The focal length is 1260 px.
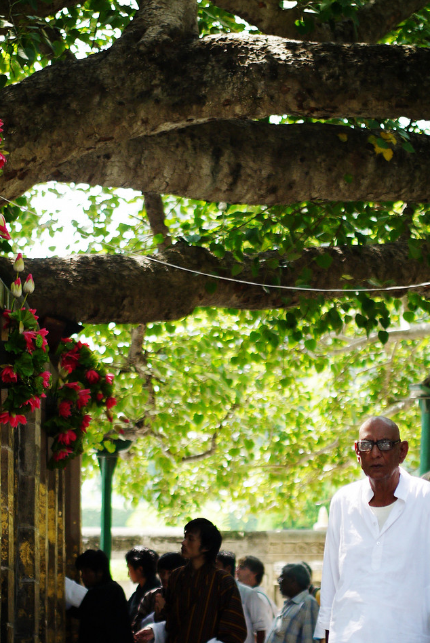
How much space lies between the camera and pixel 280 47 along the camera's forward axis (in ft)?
30.2

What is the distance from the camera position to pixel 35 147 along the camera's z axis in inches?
337

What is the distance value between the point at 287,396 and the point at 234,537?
318 centimetres

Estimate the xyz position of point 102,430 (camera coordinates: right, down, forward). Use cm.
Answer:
(-155, 151, 1743)

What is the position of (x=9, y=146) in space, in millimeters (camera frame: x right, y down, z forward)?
(-1368, -1161, 8447)

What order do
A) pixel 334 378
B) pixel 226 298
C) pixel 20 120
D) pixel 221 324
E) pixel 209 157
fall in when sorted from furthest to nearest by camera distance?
1. pixel 334 378
2. pixel 221 324
3. pixel 226 298
4. pixel 209 157
5. pixel 20 120

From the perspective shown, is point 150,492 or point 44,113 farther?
point 150,492

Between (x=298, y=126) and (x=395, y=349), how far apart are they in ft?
40.8

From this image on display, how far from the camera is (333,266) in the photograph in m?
13.2

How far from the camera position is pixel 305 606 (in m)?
11.3

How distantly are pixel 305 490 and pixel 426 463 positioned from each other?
6603 millimetres

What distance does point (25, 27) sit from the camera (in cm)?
976

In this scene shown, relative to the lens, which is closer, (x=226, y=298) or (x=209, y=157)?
(x=209, y=157)

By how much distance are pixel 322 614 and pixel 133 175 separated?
17.2 feet

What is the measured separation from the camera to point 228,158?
10.4 m

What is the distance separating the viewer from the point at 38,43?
9791 millimetres

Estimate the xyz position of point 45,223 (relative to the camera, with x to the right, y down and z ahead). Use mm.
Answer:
(-2256, -1300, 16896)

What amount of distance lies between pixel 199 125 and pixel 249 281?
2.91 metres

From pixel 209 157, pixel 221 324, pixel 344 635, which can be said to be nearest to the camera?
pixel 344 635

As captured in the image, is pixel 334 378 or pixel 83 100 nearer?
pixel 83 100

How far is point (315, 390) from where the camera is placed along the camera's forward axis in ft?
80.8

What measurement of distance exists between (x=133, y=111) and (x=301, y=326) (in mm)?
7032

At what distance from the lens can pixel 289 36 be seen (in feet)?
36.0
